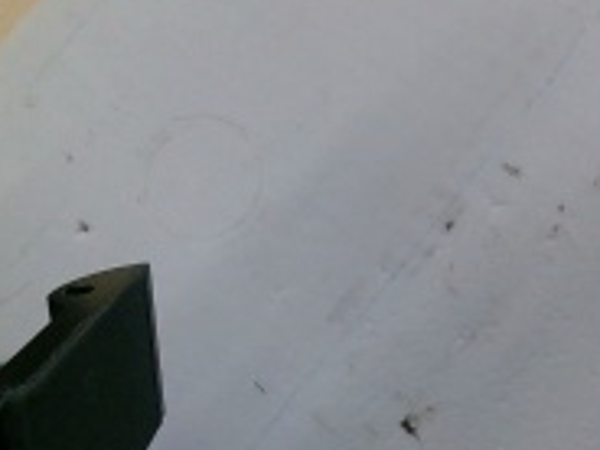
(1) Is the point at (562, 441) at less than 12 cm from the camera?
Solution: nope
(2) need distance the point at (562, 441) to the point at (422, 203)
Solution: 10.1 cm
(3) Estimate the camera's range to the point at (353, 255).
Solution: 27.1 cm
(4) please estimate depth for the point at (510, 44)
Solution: 28.0 cm
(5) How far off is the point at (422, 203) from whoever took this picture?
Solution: 27.1 cm
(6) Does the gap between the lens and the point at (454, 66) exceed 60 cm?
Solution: nope
